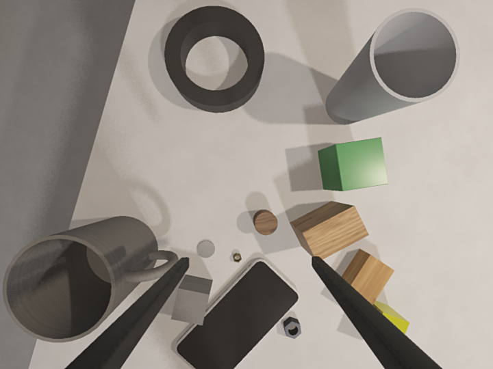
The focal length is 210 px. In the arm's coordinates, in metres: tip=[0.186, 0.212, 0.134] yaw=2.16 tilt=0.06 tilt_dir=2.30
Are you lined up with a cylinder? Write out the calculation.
Cylinder: pixel (265, 222)
Going straight down, the gripper lands at: (244, 224)
Error right in the picture ≈ 0.024 m
Error up in the picture ≈ 0.007 m
Picture right, in the arm's axes = (cos(yaw), sin(yaw)) = (cos(2.16), sin(2.16)) = (-0.556, 0.831)
Picture up, in the arm's axes = (-sin(yaw), cos(yaw)) = (-0.831, -0.556)
Move = error right × picture right + error up × picture up = 0.024 × (-0.556, 0.831) + 0.007 × (-0.831, -0.556) = (-0.019, 0.016) m
Target = tip + move = (0.186, 0.212) + (-0.019, 0.016) = (0.167, 0.228) m
Distance to move = √((-0.019)² + 0.016²) = 0.025 m
Lined up (within 0.02 m)? 0.025 ≥ 0.02, so no
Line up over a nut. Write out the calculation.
Nut: pixel (237, 260)
Going straight down, the gripper lands at: (244, 224)
Error right in the picture ≈ -0.009 m
Error up in the picture ≈ -0.043 m
Picture right, in the arm's axes = (cos(yaw), sin(yaw)) = (cos(2.16), sin(2.16)) = (-0.556, 0.831)
Picture up, in the arm's axes = (-sin(yaw), cos(yaw)) = (-0.831, -0.556)
Move = error right × picture right + error up × picture up = -0.009 × (-0.556, 0.831) + (-0.043) × (-0.831, -0.556) = (0.041, 0.016) m
Target = tip + move = (0.186, 0.212) + (0.041, 0.016) = (0.227, 0.228) m
Distance to move = √(0.041² + 0.016²) = 0.044 m
Lined up before moving (within 0.02 m)? 0.044 ≥ 0.02, so no
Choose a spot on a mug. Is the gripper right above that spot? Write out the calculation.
Mug: pixel (78, 279)
Going straight down, the gripper lands at: (244, 224)
Error right in the picture ≈ -0.181 m
Error up in the picture ≈ -0.050 m
Picture right, in the arm's axes = (cos(yaw), sin(yaw)) = (cos(2.16), sin(2.16)) = (-0.556, 0.831)
Picture up, in the arm's axes = (-sin(yaw), cos(yaw)) = (-0.831, -0.556)
Move = error right × picture right + error up × picture up = -0.181 × (-0.556, 0.831) + (-0.050) × (-0.831, -0.556) = (0.142, -0.123) m
Target = tip + move = (0.186, 0.212) + (0.142, -0.123) = (0.328, 0.089) m
Distance to move = √(0.142² + (-0.123)²) = 0.188 m
Lined up (within 0.02 m)? 0.188 ≥ 0.02, so no
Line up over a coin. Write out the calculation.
Coin: pixel (206, 249)
Going straight down, the gripper lands at: (244, 224)
Error right in the picture ≈ -0.046 m
Error up in the picture ≈ -0.028 m
Picture right, in the arm's axes = (cos(yaw), sin(yaw)) = (cos(2.16), sin(2.16)) = (-0.556, 0.831)
Picture up, in the arm's axes = (-sin(yaw), cos(yaw)) = (-0.831, -0.556)
Move = error right × picture right + error up × picture up = -0.046 × (-0.556, 0.831) + (-0.028) × (-0.831, -0.556) = (0.049, -0.023) m
Target = tip + move = (0.186, 0.212) + (0.049, -0.023) = (0.235, 0.189) m
Distance to move = √(0.049² + (-0.023)²) = 0.054 m
Lined up before moving (within 0.02 m)? 0.054 ≥ 0.02, so no
